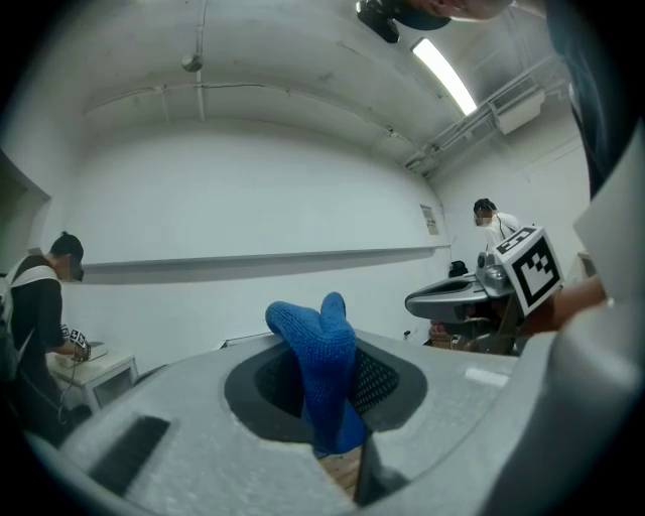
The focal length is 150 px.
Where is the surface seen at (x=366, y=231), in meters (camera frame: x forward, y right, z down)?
(1.505, 0.453, -0.255)

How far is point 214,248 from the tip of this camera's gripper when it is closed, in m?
1.133

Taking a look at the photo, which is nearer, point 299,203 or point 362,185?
point 299,203

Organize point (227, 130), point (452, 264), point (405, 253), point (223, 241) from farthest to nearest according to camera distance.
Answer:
point (452, 264) → point (405, 253) → point (227, 130) → point (223, 241)

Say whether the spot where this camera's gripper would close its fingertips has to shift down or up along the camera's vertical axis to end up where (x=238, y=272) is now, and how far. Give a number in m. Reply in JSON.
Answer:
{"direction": "down", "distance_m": 0.075}

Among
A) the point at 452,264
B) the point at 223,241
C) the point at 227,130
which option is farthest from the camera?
the point at 452,264

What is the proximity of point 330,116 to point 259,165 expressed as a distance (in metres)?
1.102

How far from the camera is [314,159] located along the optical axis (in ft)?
4.915

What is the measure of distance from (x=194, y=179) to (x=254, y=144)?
0.689 metres

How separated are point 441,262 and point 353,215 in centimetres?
197.5

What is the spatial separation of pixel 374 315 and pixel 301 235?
1.094 m

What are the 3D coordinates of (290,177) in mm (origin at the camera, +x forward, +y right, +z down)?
(1321, -291, -736)

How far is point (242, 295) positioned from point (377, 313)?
4.292ft

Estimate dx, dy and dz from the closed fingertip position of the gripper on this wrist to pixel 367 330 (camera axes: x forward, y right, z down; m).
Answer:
(1.296, 0.448, 0.689)

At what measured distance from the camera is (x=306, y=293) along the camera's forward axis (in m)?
1.272

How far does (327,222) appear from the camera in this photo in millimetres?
1348

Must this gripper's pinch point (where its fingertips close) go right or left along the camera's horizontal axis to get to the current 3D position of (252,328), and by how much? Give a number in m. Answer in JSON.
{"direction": "left", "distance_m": 0.538}

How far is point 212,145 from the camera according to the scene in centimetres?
109.2

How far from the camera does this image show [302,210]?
1284mm

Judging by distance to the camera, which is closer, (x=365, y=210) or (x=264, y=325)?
(x=264, y=325)

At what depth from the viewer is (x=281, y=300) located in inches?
46.43

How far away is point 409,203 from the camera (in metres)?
2.020

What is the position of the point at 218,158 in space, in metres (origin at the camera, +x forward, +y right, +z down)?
(1.092, -0.946, -0.893)

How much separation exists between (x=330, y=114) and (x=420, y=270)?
2372 mm

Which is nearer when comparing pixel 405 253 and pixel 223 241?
pixel 223 241

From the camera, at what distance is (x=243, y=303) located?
1063 millimetres

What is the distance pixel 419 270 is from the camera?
6.387 feet
